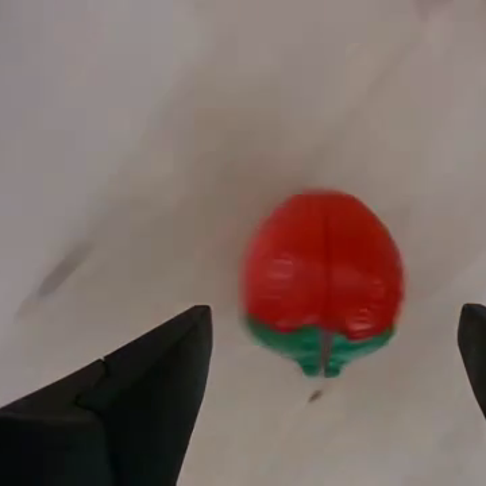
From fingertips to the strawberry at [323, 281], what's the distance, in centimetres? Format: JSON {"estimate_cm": 1.7}
